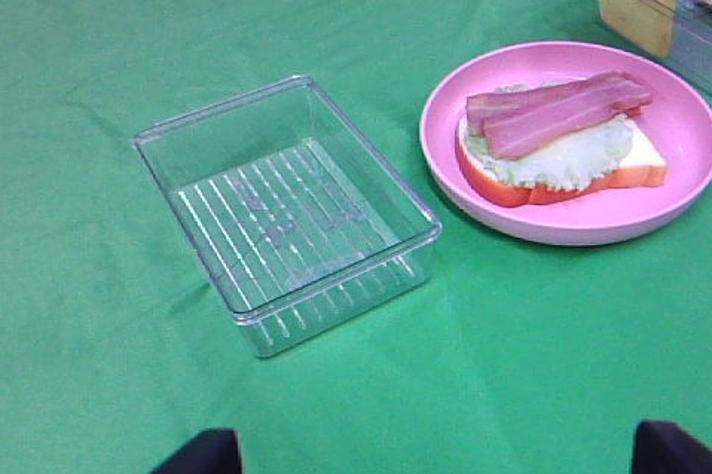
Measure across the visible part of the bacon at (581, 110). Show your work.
Real size ≈ 13.2 cm
Endpoints: (480, 130), (651, 98)
Apparent size = √((651 - 480)² + (130 - 98)²) = 174 px
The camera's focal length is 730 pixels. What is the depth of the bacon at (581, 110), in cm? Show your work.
Distance from the camera = focal length × real size / apparent size = 730 × 13.2 / 174 = 55.4 cm
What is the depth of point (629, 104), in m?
0.54
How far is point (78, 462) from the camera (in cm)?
39.5
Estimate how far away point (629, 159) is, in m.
0.51
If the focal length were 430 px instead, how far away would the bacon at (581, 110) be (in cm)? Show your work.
Distance from the camera = focal length × real size / apparent size = 430 × 13.2 / 174 = 32.6 cm
